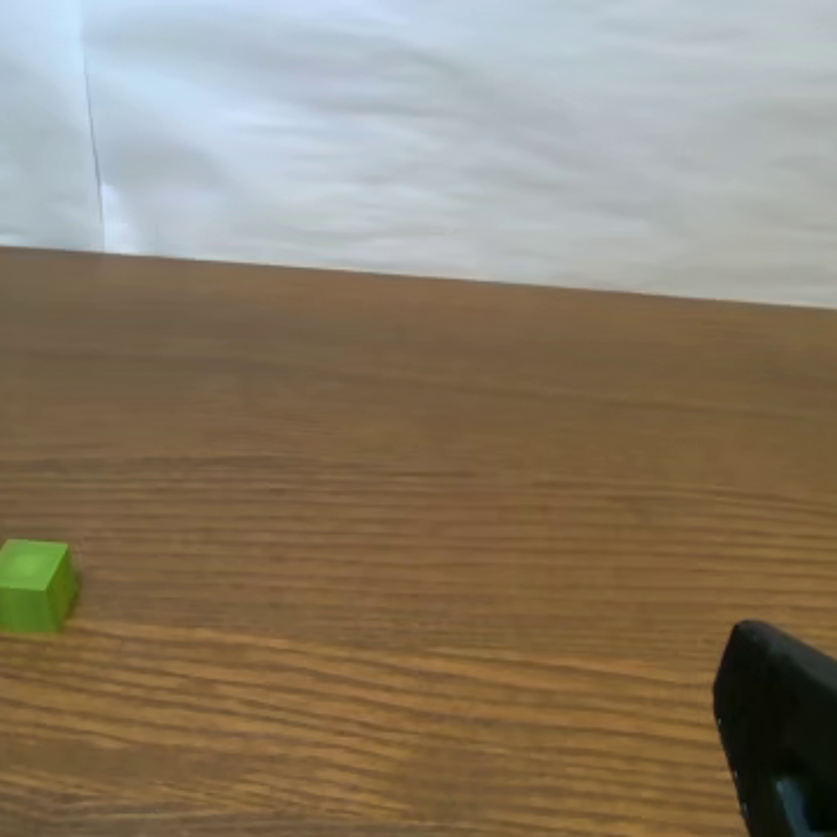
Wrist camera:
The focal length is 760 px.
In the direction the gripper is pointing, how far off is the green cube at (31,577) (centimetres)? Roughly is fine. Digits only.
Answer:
16
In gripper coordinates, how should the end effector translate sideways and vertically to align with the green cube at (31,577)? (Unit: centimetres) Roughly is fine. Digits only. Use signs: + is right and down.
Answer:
(-13, 12)
